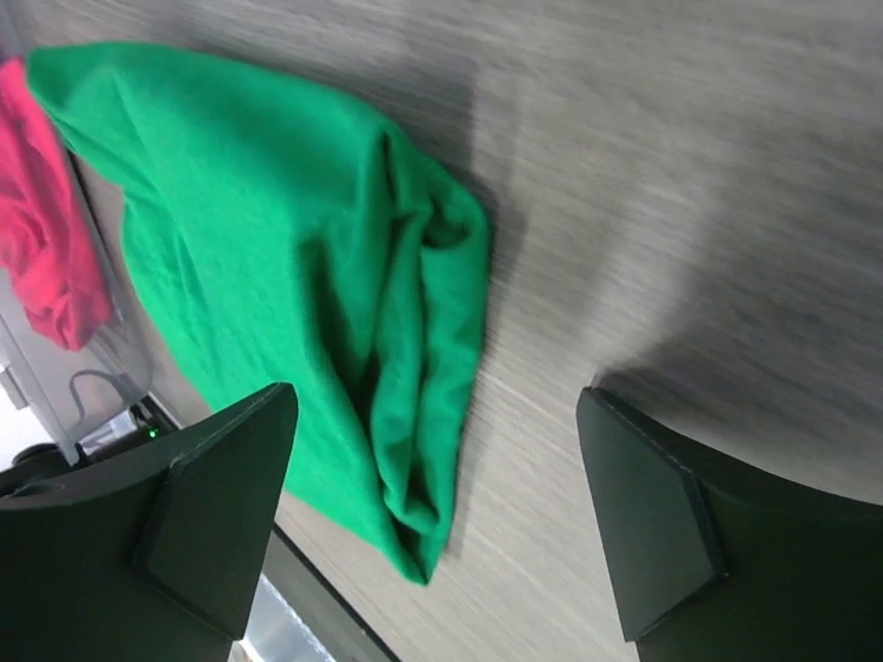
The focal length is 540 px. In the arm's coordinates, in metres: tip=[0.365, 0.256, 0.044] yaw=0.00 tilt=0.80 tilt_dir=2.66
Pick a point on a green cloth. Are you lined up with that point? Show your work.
Green cloth: at (305, 251)
Going straight down, the gripper lands at: (499, 352)
Offset right in the picture ≈ -0.039 m
Offset up in the picture ≈ 0.034 m
Picture right, in the arm's axes = (cos(yaw), sin(yaw)) = (cos(0.00), sin(0.00)) = (1.000, 0.000)
Picture up, in the arm's axes = (-sin(yaw), cos(yaw)) = (0.000, 1.000)
Move = offset right · picture right + offset up · picture up = -0.039 · (1.000, 0.000) + 0.034 · (0.000, 1.000) = (-0.039, 0.034) m
Goal = tip + move = (0.365, 0.256) + (-0.039, 0.034) = (0.326, 0.290) m
Distance to move = √((-0.039)² + 0.034²) = 0.052 m
Lined up (within 0.02 m)? 0.052 ≥ 0.02, so no
